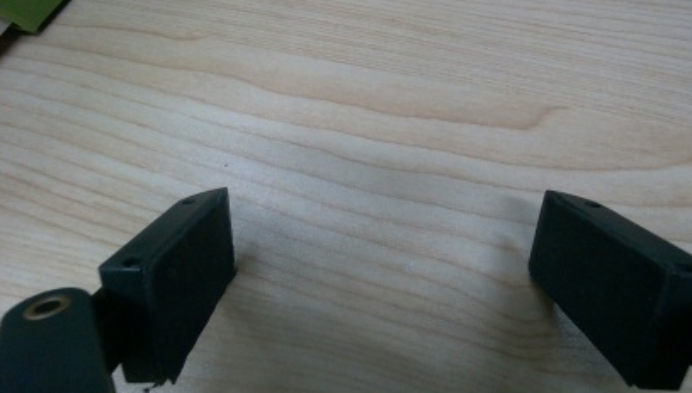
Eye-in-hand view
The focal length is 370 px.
the camera and pixel [519, 148] less than 50 millimetres apart? (yes/no)
=> no
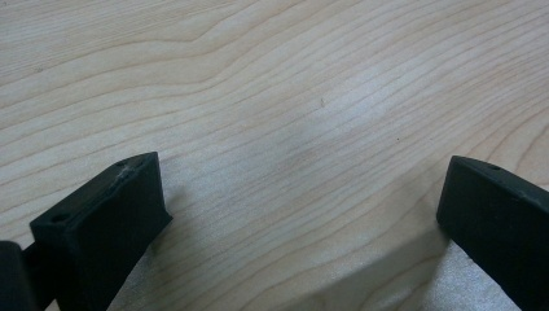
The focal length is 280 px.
the camera and pixel [119, 60] less than 80 millimetres apart? (yes/no)
=> no
